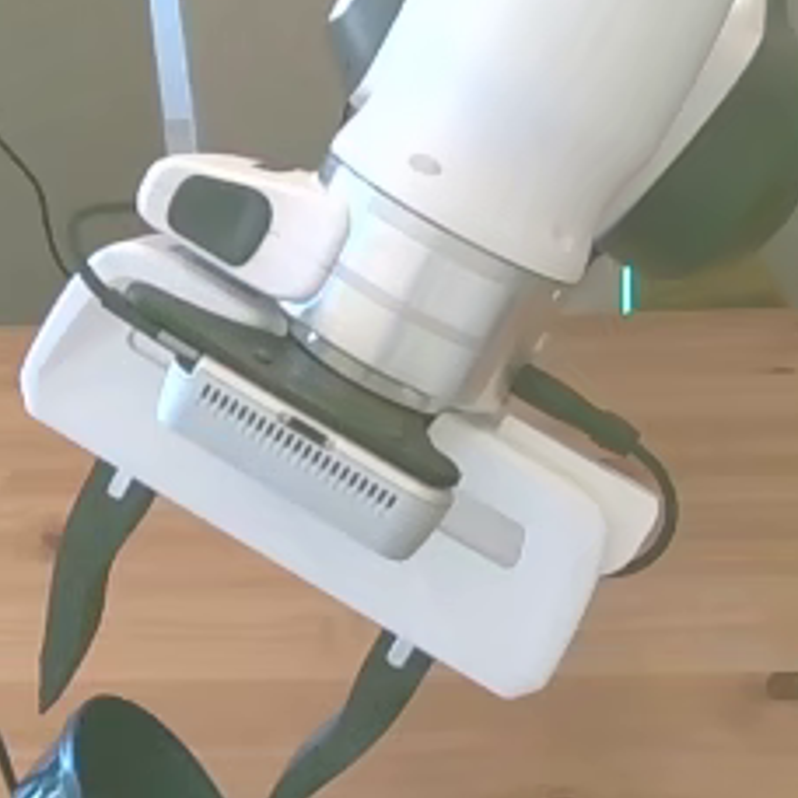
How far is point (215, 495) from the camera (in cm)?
44.6
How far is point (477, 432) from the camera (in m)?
0.422
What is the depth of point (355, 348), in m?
0.399
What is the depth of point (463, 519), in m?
0.431
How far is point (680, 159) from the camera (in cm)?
46.8
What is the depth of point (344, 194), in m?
0.400
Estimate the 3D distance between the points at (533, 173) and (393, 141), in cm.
4.1
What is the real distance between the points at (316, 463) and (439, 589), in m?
0.056
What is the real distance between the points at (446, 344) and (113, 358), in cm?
11.4
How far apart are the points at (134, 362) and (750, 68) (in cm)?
23.3
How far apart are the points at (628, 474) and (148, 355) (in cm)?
15.7
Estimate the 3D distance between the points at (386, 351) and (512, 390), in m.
0.051
